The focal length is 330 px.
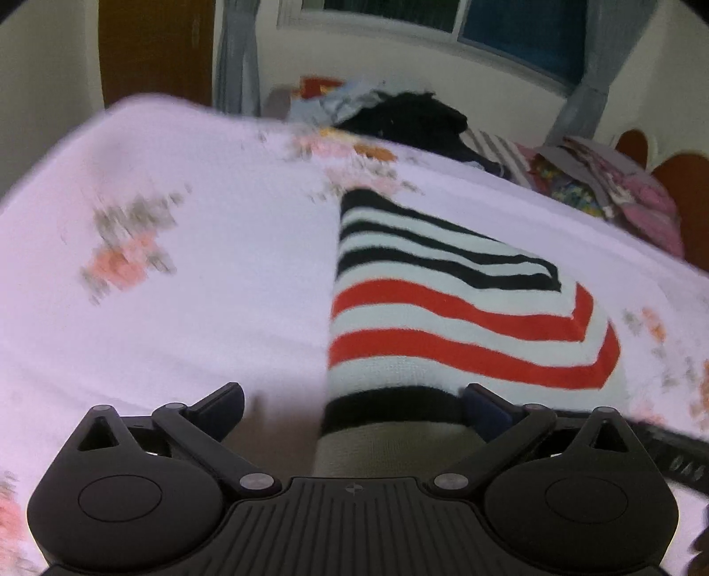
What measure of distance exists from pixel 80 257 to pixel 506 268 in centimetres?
35.1

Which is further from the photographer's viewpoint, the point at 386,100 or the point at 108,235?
the point at 386,100

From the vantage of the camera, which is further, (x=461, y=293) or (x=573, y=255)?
(x=573, y=255)

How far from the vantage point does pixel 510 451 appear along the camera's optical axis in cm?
7.2

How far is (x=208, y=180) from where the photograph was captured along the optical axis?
285mm

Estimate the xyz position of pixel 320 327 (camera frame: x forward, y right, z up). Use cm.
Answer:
(21.4, -2.3, -1.2)

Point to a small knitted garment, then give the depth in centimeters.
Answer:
[448,310], 19.9 centimeters

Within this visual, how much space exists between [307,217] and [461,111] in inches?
63.20

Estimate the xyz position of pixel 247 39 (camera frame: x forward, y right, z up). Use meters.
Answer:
(1.126, -0.513, 1.276)

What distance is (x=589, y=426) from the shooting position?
0.242ft

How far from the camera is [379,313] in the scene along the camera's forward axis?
0.186 m

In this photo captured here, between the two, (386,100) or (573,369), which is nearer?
(573,369)

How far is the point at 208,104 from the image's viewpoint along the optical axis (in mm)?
1356

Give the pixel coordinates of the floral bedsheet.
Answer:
(199,288)

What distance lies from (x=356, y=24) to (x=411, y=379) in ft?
5.642

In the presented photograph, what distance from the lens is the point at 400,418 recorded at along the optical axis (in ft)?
0.463

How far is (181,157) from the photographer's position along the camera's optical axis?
29.8 cm

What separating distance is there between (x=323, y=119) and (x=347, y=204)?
0.809 m

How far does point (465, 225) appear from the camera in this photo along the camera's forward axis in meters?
0.324
